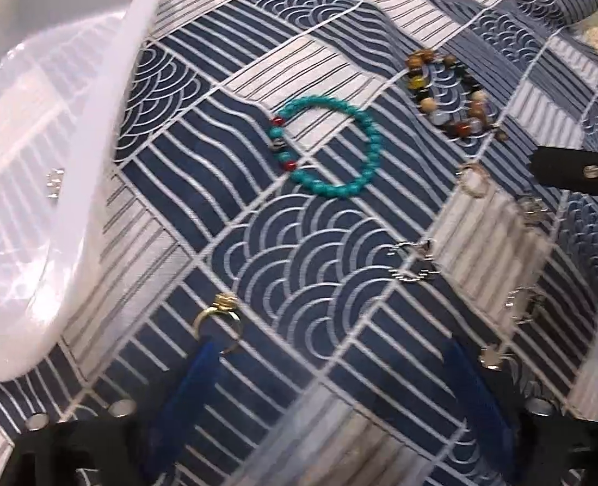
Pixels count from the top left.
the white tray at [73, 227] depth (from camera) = 7.5 centimeters
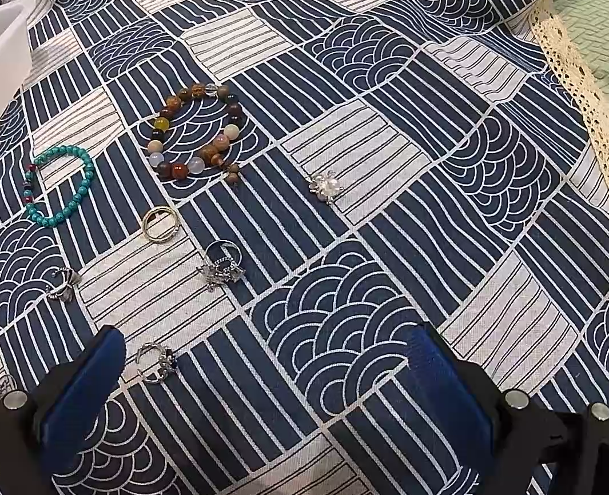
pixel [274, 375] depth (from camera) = 16.5 centimeters
